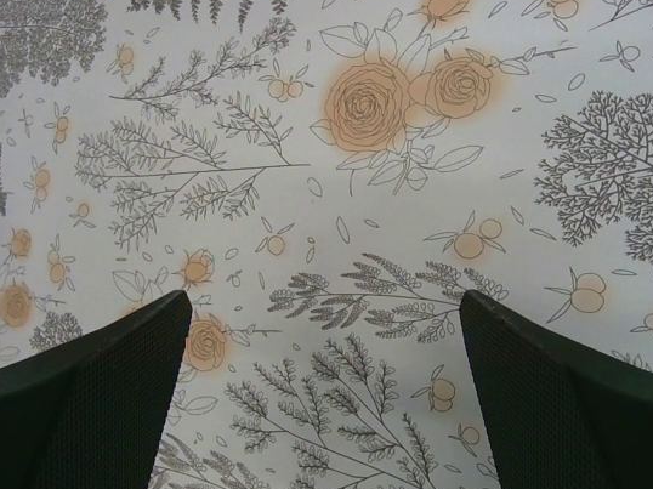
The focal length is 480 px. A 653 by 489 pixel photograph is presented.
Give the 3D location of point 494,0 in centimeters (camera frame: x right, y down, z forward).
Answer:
(7.0, -10.1, 19.5)

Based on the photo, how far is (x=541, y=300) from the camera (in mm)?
183

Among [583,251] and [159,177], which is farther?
[159,177]

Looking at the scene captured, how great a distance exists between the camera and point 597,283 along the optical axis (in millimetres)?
176

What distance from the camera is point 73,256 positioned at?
0.282 meters

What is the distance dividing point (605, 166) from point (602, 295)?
48 mm

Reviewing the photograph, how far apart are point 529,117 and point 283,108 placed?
11.2cm

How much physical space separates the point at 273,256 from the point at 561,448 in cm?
16.2

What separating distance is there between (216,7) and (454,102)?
0.140 metres

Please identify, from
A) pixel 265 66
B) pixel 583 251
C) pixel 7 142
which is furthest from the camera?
pixel 7 142

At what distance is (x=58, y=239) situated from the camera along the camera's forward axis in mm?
288

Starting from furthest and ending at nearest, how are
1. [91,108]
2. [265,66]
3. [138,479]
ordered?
1. [91,108]
2. [265,66]
3. [138,479]

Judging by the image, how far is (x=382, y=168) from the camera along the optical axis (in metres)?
0.210

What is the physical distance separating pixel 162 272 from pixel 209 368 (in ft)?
0.189

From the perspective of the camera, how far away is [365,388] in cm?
20.9

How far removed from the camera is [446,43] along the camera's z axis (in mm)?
202

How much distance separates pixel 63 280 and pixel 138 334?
0.682ft

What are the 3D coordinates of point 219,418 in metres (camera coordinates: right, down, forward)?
(-0.053, 0.086, 0.238)

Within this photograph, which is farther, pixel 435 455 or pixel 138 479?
pixel 435 455

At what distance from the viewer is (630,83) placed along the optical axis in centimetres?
17.4

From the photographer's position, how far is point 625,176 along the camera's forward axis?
17.4 centimetres

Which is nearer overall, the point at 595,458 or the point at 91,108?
the point at 595,458

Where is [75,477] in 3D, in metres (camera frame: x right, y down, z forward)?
(-0.044, 0.041, 0.084)
